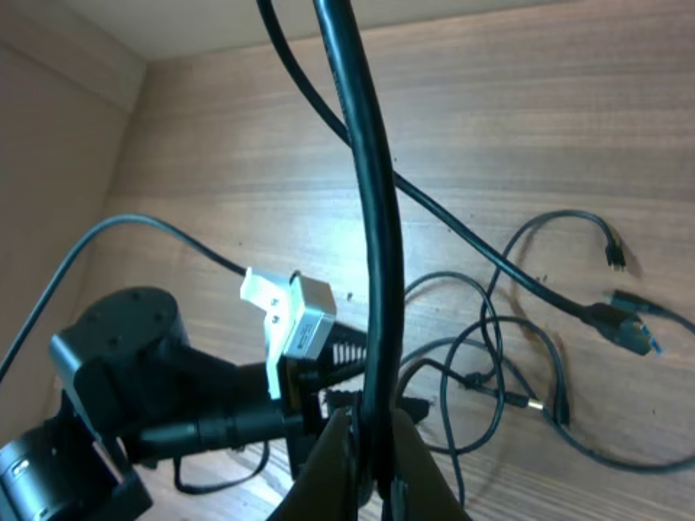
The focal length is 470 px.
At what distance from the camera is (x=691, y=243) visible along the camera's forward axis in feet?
1.346

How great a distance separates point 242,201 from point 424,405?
486 millimetres

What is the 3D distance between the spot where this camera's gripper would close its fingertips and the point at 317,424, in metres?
0.229

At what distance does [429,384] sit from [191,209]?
49.0 centimetres

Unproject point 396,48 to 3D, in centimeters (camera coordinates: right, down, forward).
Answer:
(6.7, -29.0, 63.6)

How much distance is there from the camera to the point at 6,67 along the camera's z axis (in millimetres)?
773

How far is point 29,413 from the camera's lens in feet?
2.866

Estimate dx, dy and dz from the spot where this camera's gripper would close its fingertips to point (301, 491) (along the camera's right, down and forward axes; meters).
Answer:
(-0.011, -0.004, -0.032)

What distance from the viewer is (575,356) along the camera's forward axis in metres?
0.442

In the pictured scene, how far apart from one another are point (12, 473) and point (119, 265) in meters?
0.623

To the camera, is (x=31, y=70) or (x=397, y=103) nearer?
(x=397, y=103)

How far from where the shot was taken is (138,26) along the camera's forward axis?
83.4 cm

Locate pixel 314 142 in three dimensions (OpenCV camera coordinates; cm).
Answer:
(-4.5, -16.9, 67.6)

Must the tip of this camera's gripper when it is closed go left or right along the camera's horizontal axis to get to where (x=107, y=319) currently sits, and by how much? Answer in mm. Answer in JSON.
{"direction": "left", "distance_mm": 146}

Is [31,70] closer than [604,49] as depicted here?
No

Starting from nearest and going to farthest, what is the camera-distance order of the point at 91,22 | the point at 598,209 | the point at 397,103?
the point at 598,209 → the point at 397,103 → the point at 91,22

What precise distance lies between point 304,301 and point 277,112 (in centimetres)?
52.0

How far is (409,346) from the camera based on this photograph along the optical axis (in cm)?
53.4

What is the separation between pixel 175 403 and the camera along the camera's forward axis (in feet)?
0.998

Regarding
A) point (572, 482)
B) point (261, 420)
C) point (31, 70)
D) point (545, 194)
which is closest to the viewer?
point (261, 420)

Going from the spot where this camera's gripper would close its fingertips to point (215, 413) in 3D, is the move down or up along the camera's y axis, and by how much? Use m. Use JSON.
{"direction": "down", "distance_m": 0.066}

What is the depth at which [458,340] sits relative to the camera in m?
0.505

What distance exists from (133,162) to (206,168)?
20.6cm

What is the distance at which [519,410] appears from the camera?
458mm

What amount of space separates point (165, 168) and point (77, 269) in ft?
0.857

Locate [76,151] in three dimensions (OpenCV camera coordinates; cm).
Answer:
(-48.9, -19.7, 87.0)

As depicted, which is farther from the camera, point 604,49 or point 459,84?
point 459,84
